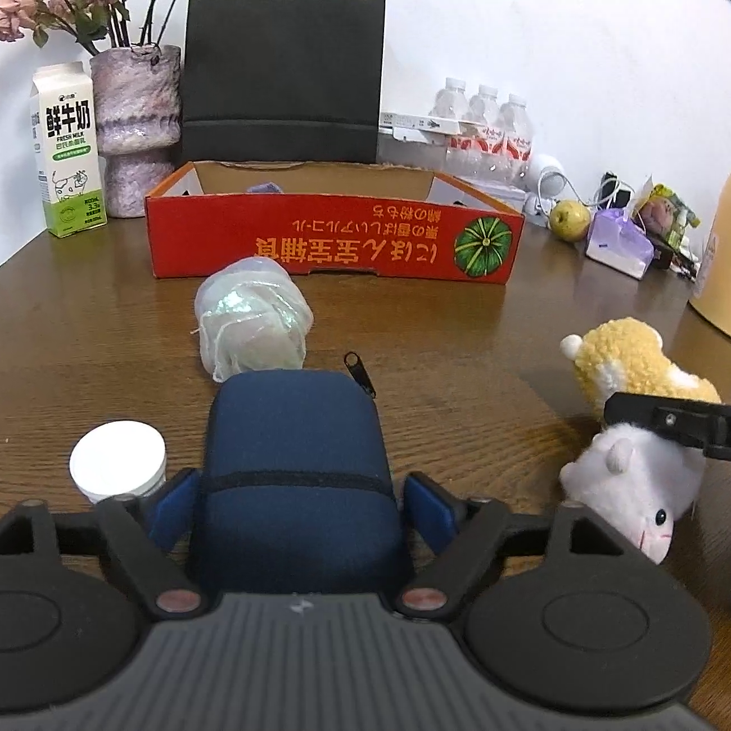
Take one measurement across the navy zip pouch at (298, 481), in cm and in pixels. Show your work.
Real size ≈ 6.5 cm
Opposite edges: (200, 483), (391, 480)
Apparent size = √((391 - 200)² + (483 - 480)²) = 191 px
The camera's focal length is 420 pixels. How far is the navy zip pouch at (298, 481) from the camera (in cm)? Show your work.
Depth = focal length × real size / apparent size = 420 × 6.5 / 191 = 14.3 cm
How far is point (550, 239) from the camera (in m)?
0.555
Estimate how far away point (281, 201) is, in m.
0.306
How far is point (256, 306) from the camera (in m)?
0.187
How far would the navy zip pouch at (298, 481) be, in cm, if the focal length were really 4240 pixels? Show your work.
Depth = focal length × real size / apparent size = 4240 × 6.5 / 191 = 144.3 cm
